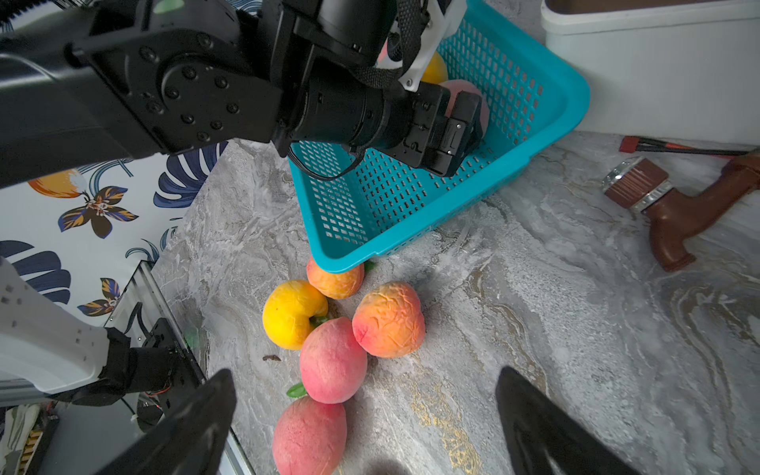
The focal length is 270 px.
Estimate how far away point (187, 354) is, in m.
0.465
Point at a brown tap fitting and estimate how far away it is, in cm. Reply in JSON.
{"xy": [637, 185], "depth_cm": 21.9}
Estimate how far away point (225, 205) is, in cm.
55.8
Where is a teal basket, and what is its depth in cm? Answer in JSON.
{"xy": [368, 211], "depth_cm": 37.6}
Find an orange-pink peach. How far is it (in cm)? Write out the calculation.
Location: (389, 320)
Edge pixels: (352, 329), (421, 313)
Span in pixels = sqrt((421 - 352)**2 + (329 - 313)**2) = 71 px
Real span ~ 6.9 cm
Depth = focal length * real span / span in pixels = 270 * 6.9 / 71 = 26.2 cm
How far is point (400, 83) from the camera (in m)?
0.235
